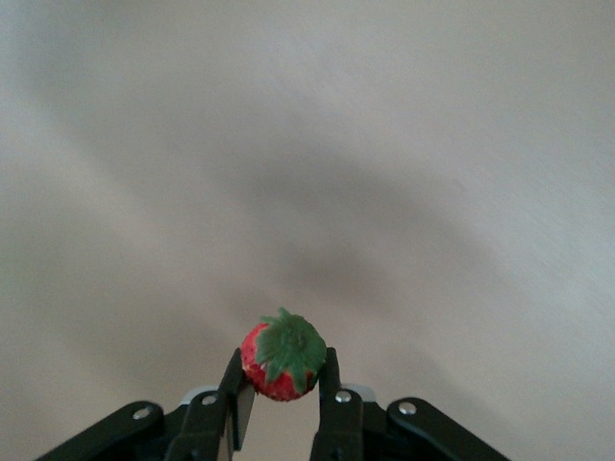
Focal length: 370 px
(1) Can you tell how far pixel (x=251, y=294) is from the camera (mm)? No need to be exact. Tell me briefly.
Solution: 254 millimeters, roughly.
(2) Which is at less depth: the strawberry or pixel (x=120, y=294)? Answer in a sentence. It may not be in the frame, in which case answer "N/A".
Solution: It looks like the strawberry is nearer.
